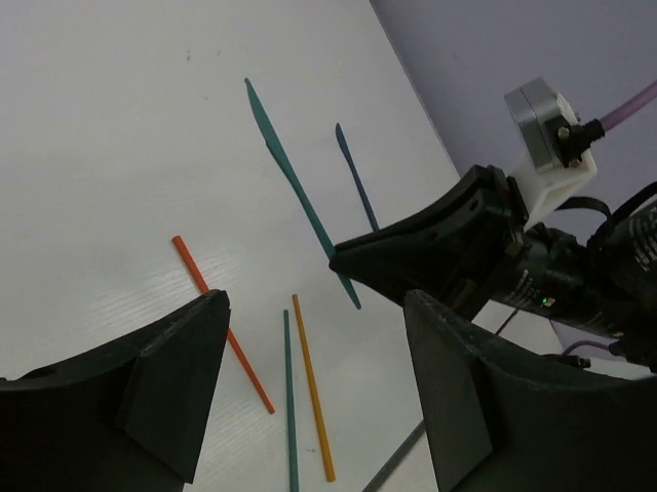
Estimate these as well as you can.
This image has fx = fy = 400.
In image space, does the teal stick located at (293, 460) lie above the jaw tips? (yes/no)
no

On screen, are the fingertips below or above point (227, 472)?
above

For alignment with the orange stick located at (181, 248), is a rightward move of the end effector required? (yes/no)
no

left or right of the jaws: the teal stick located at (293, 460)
left

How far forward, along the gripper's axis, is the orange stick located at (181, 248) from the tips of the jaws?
roughly 0.151m

